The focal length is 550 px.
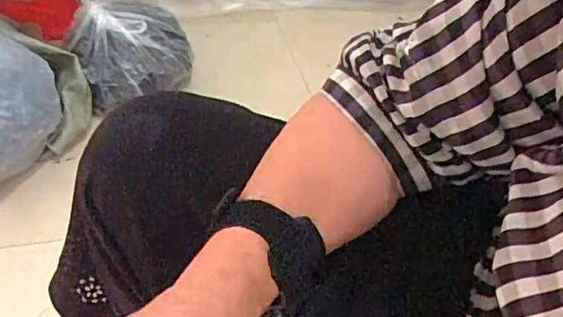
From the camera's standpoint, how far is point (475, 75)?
0.893ft

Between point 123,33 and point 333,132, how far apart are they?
0.81m

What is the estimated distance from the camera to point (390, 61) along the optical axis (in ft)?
1.06

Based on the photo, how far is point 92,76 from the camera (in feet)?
3.33

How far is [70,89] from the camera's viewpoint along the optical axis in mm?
1007

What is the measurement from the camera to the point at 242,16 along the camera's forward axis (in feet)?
3.93

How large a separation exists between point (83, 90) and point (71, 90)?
20 millimetres

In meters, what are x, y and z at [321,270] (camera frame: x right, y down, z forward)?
(0.027, 0.075, 0.375)

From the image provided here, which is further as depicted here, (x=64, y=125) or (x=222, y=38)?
(x=222, y=38)

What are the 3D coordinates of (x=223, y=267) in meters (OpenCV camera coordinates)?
(-0.025, 0.047, 0.241)

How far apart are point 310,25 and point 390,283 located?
937 millimetres

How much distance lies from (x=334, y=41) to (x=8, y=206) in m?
0.74

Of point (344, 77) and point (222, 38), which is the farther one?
point (222, 38)

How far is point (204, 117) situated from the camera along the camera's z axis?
39.6cm

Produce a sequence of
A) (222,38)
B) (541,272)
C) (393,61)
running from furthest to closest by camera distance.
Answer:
(222,38) → (393,61) → (541,272)

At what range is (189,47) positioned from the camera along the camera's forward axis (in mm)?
1092

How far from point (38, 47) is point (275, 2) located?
54.8 cm

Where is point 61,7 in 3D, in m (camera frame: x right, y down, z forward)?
(-0.472, -0.325, 1.144)

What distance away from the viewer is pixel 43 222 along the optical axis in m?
0.87

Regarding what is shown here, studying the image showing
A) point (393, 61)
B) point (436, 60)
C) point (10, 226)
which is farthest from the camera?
point (10, 226)

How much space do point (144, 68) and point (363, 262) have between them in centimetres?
74.6

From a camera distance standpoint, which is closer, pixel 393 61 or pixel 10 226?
pixel 393 61

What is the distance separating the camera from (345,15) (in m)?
1.25
